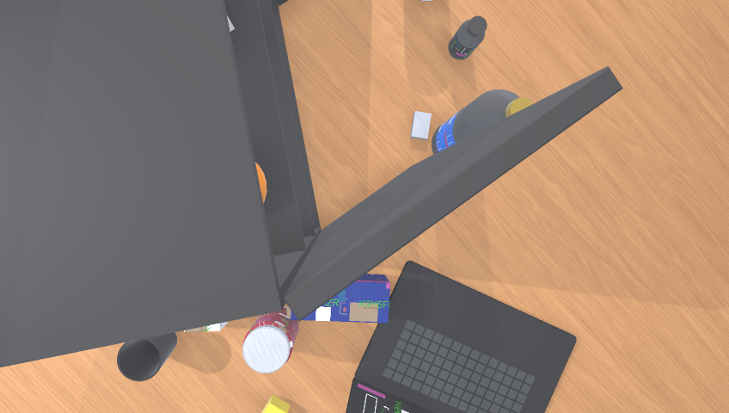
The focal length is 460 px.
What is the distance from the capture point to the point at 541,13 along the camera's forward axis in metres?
0.859

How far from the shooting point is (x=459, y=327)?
33.08 inches

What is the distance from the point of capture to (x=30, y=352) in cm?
21.7

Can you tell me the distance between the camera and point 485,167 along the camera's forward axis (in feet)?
0.756

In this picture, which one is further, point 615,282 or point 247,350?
point 615,282

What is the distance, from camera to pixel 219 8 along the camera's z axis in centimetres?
22.2

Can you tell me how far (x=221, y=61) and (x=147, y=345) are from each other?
730 mm

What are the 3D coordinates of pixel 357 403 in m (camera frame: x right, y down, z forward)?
(-0.013, 0.337, 0.784)

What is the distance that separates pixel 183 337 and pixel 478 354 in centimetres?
53.6

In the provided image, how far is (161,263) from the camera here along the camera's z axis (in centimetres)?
22.1

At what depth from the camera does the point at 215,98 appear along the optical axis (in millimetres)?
222

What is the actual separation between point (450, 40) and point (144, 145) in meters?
0.718

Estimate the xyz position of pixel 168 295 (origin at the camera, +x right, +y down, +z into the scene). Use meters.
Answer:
(-0.095, 0.043, 0.221)

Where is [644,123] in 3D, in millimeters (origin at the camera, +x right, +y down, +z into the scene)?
(533, -158, 872)

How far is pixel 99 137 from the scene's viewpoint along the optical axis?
21.9 centimetres

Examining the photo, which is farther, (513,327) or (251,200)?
(513,327)

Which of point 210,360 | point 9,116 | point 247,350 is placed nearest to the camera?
point 9,116

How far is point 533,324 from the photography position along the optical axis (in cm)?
84.9

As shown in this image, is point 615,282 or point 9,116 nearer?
point 9,116

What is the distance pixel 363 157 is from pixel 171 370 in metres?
0.515

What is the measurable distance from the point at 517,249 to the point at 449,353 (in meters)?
0.232

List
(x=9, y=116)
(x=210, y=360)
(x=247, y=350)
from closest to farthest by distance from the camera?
(x=9, y=116), (x=247, y=350), (x=210, y=360)

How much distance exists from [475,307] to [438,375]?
0.142 meters
